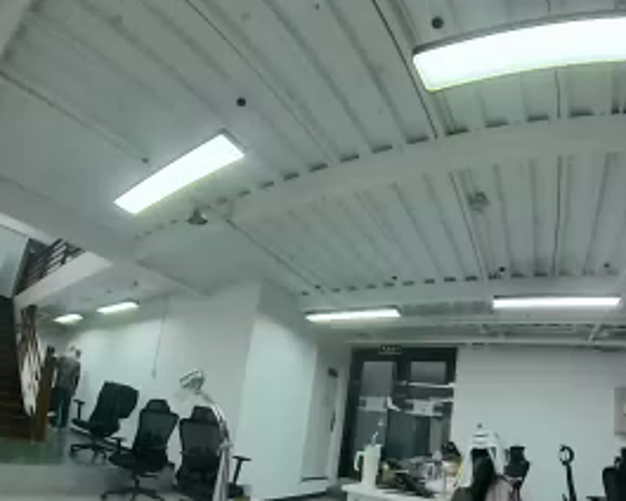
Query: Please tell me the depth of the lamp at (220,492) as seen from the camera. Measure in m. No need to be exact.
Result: 0.7
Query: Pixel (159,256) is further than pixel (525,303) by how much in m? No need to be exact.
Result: 1.0
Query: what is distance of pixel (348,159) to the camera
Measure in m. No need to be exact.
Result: 2.6
